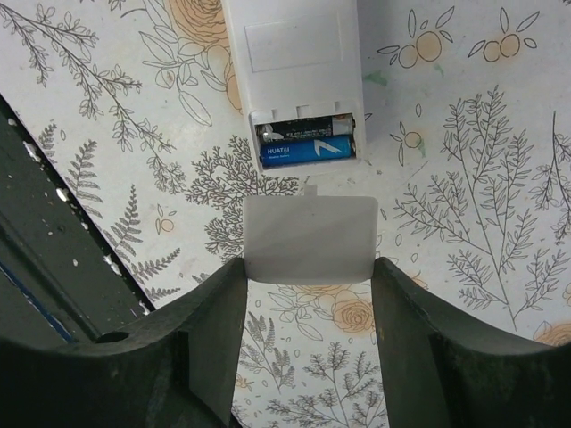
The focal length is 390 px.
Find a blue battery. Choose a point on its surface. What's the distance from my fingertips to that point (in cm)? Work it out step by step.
Where the fingertips would meet: at (309, 265), depth ≈ 14.9 cm
Blue battery: at (332, 147), depth ≈ 18.1 cm
Forward = object depth − fingertip depth = 18.1 − 14.9 = 3.2 cm
Right of the fingertips ≈ 1.1 cm
Down from the fingertips ≈ -5.1 cm
Total distance = √(forward² + right² + down²) = √(3.2² + 1.1² + (-5.1)²) = 6.1 cm
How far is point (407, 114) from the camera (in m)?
0.187
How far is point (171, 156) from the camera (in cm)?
19.7
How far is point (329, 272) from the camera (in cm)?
14.5
